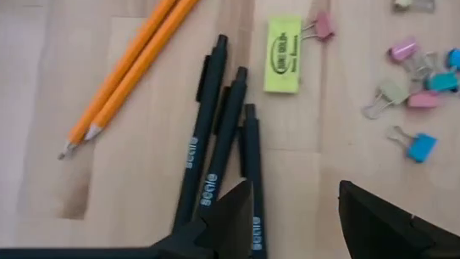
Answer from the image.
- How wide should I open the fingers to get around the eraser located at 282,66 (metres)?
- 0.02 metres
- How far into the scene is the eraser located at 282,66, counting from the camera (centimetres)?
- 17 centimetres
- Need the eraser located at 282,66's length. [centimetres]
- 5 centimetres
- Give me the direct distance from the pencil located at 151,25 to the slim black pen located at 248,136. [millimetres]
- 95 millimetres
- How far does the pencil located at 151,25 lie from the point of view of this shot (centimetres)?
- 17 centimetres
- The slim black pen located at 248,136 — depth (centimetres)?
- 16 centimetres
